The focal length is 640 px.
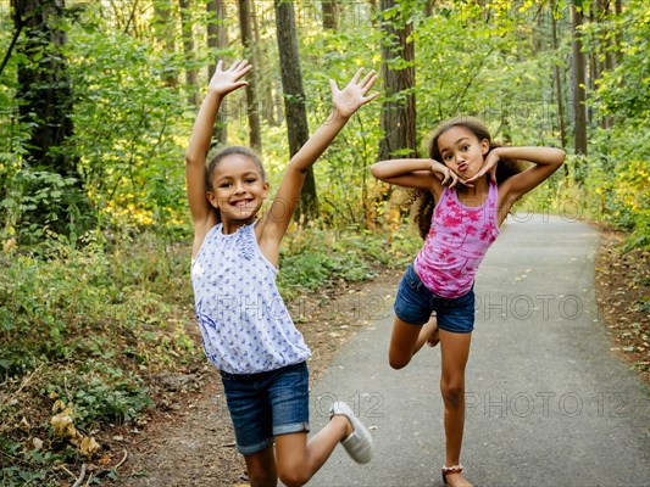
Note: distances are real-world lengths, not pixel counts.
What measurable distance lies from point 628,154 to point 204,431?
442 inches

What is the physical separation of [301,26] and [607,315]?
2067cm

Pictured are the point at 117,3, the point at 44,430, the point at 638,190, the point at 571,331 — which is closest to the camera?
the point at 44,430

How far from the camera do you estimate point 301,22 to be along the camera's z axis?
89.9 feet

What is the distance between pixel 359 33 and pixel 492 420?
9.95 m

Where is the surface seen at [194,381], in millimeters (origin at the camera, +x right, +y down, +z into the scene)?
(-1203, 1277, 5968)

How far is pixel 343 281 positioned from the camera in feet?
32.7

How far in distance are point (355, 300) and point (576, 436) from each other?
4814 millimetres

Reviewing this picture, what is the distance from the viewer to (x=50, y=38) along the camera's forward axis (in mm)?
8582

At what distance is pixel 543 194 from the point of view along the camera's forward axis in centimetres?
2831

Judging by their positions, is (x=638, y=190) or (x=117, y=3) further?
(x=117, y=3)

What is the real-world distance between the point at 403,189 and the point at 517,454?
2119mm

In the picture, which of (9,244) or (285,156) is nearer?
(9,244)

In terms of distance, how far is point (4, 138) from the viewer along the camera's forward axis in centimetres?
691

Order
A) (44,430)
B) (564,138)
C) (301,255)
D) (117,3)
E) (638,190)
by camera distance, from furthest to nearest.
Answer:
(564,138), (117,3), (638,190), (301,255), (44,430)

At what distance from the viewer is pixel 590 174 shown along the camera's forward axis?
24.0 metres

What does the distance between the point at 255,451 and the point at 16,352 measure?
9.19ft

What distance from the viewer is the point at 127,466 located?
174 inches

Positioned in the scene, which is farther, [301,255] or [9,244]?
[301,255]

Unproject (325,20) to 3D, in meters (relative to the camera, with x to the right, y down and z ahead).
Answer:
(0.00, -7.11, 20.47)

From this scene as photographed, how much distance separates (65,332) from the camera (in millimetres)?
5734

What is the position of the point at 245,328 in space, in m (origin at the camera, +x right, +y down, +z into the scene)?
(-0.38, 0.40, 3.06)

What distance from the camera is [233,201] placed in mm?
3282
